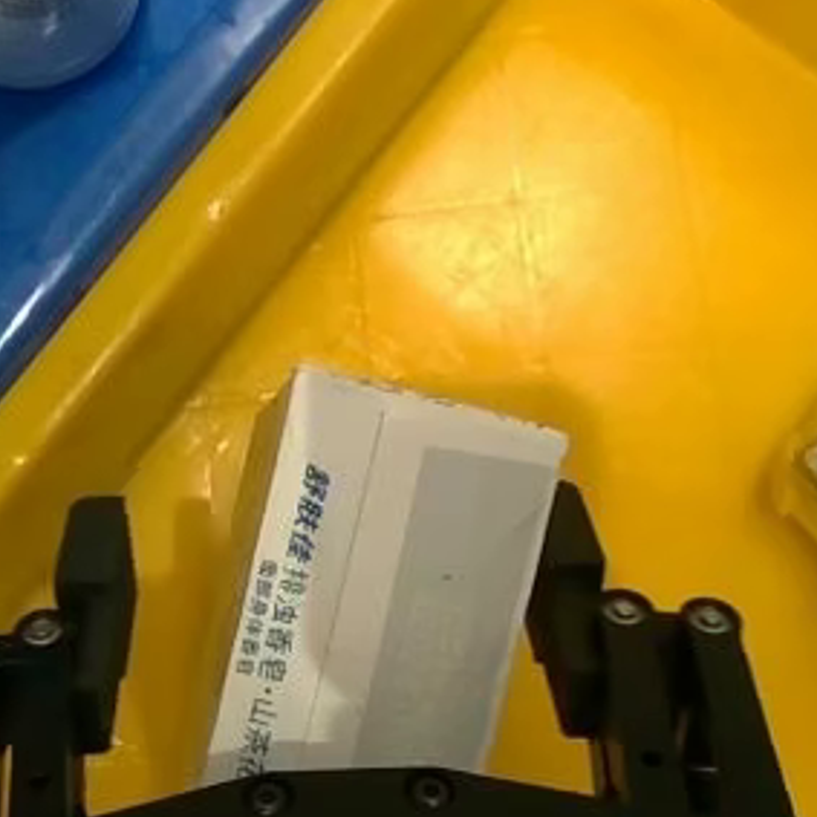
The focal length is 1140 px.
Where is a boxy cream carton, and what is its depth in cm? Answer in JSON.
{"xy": [408, 593], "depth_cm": 12.4}
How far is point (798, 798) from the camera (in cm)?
22.1
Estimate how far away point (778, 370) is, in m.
0.23
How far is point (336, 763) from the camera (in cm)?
12.4
